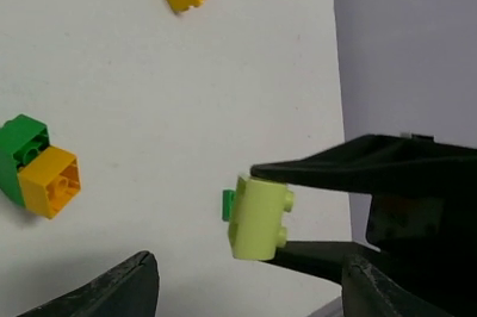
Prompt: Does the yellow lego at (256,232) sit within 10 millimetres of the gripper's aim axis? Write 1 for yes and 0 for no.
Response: 0

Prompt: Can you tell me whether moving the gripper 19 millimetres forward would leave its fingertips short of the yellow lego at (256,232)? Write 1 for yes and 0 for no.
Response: 1

